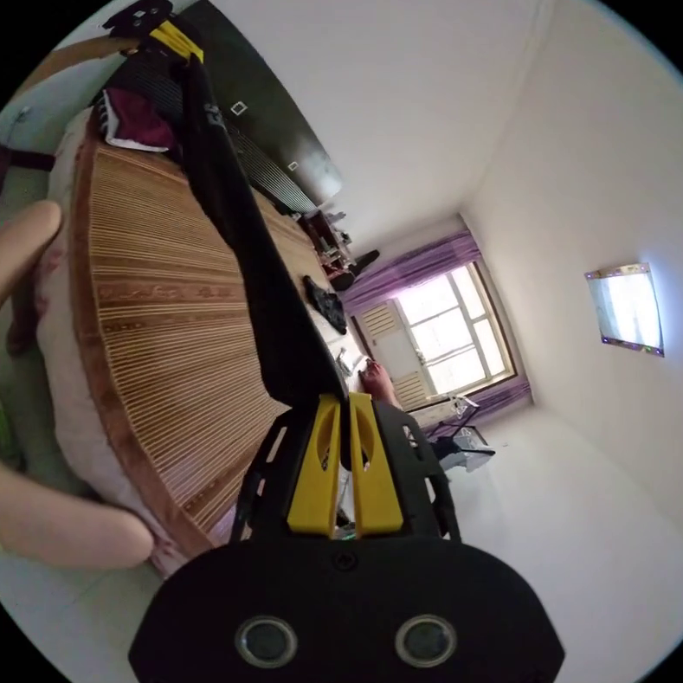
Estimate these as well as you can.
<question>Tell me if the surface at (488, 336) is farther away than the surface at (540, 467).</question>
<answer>yes</answer>
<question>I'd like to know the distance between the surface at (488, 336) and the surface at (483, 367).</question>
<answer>3.3 feet</answer>
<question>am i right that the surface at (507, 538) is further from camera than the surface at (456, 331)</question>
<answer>no</answer>
